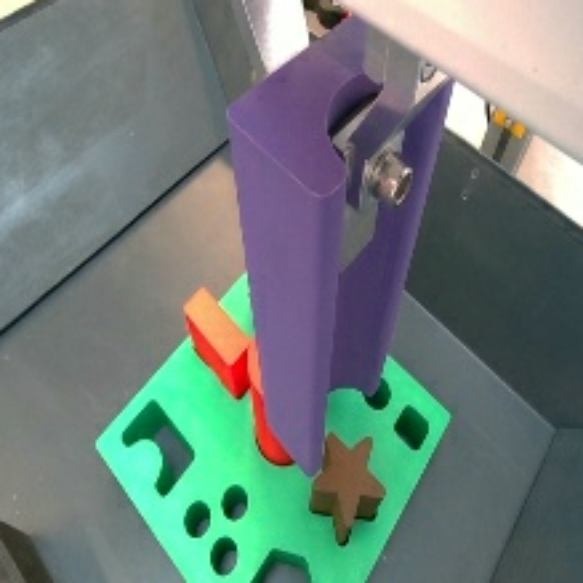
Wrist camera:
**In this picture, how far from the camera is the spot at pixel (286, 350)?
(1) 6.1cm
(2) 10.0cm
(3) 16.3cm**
3

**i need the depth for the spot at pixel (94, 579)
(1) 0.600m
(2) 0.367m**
2

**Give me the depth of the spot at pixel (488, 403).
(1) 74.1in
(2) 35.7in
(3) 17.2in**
3

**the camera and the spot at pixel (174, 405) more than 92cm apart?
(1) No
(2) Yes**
1

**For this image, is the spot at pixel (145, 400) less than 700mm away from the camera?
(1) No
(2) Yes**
2

